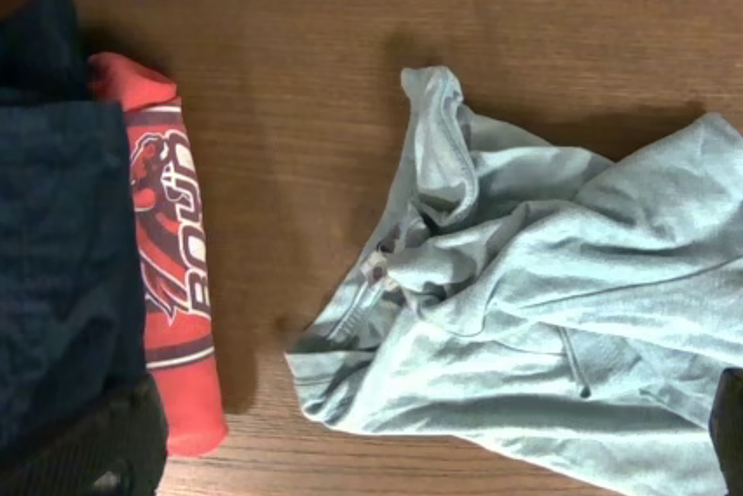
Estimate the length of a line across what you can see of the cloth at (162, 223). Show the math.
Physical size ~ 20.2 cm
Edges: (130, 60), (208, 452)
Size in pixels = sqrt((208 - 130)**2 + (452 - 60)**2) = 400 px
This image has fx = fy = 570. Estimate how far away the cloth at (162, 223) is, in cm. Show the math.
Distance from the camera = focal length * physical size / size in pixels = 570 * 20.2 / 400 = 28.8 cm
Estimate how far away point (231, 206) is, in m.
0.305
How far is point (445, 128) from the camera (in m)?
0.255
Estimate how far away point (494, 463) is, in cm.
30.6
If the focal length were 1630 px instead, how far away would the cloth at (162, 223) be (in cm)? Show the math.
Distance from the camera = focal length * physical size / size in pixels = 1630 * 20.2 / 400 = 82.3 cm
